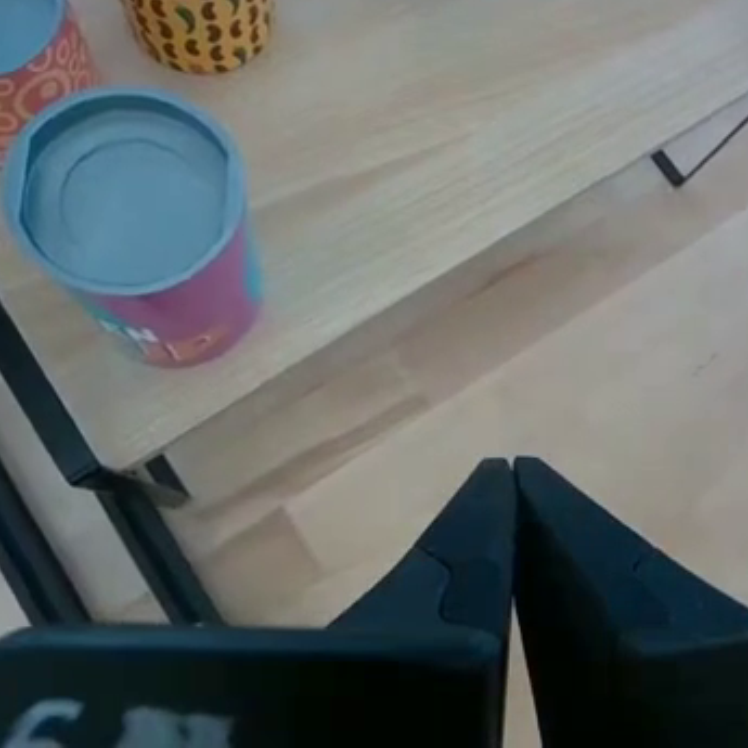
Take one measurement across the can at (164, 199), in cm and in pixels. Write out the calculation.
Real size ≈ 6.3 cm
Edge pixels: (74, 296), (229, 132)
Size in pixels = √((229 - 74)² + (296 - 132)²) = 226 px
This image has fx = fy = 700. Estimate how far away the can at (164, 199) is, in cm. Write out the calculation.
Depth = focal length × real size / size in pixels = 700 × 6.3 / 226 = 19.5 cm
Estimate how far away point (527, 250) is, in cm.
47.3
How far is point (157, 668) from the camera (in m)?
0.04
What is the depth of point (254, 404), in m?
0.41
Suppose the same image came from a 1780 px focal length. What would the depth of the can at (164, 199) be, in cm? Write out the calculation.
Depth = focal length × real size / size in pixels = 1780 × 6.3 / 226 = 49.6 cm
